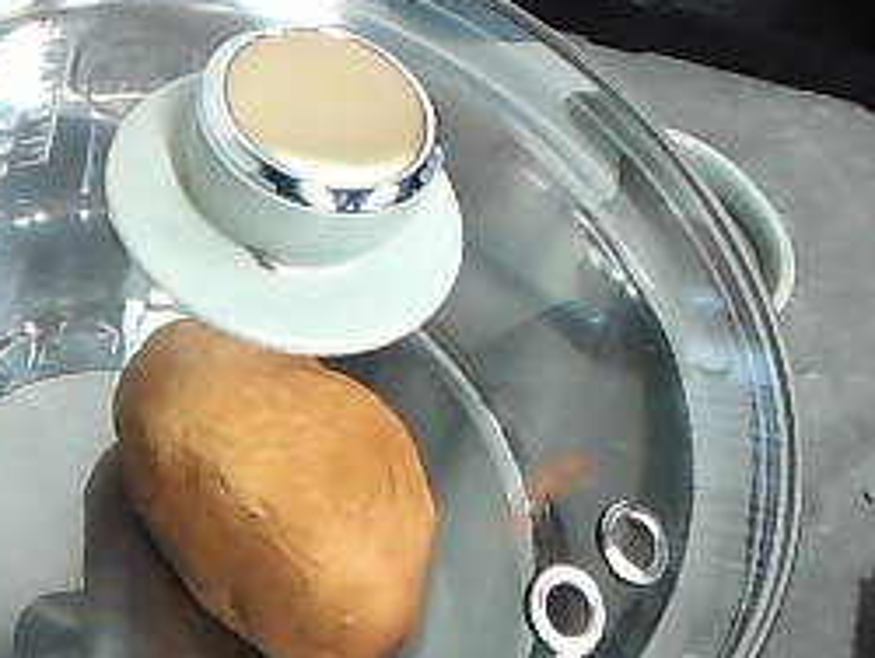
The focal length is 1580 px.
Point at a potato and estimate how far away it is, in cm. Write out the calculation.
Location: (281, 495)
Endpoints: (141, 353), (413, 625)
Apparent size = sqrt((413 - 141)^2 + (625 - 353)^2) = 385 px
True size: about 8.8 cm
Distance from the camera = focal length * true size / apparent size = 1580 * 8.8 / 385 = 36.1 cm
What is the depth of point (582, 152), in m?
0.401
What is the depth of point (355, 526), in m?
0.351
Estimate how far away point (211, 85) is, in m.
0.284
